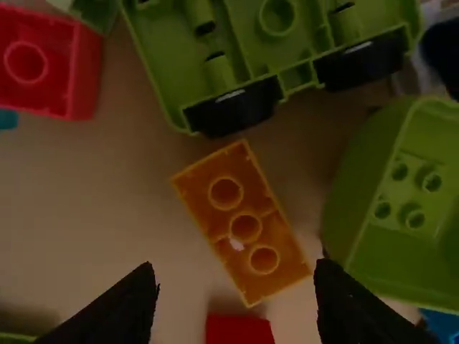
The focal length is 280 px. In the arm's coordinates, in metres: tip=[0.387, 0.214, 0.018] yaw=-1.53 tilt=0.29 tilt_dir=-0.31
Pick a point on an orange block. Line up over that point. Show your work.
Orange block: at (246, 247)
Where the gripper would land: (232, 249)
Gap right in the image ≈ 0.006 m
Gap up in the image ≈ 0.000 m
Image right, in the arm's axes = (cos(yaw), sin(yaw)) = (cos(-1.53), sin(-1.53)) = (0.041, -0.999)
Image up, in the arm's axes = (-sin(yaw), cos(yaw)) = (0.999, 0.041)
Move = gap right · image right + gap up · image up = 0.006 · (0.041, -0.999) + 0.000 · (0.999, 0.041) = (0.000, -0.006) m
New position = tip + move = (0.387, 0.214) + (0.000, -0.006) = (0.387, 0.208) m
Length of the move = √(0.000² + (-0.006)²) = 0.006 m
Lined up to begin with (within 0.02 m)? 0.006 < 0.02, so yes
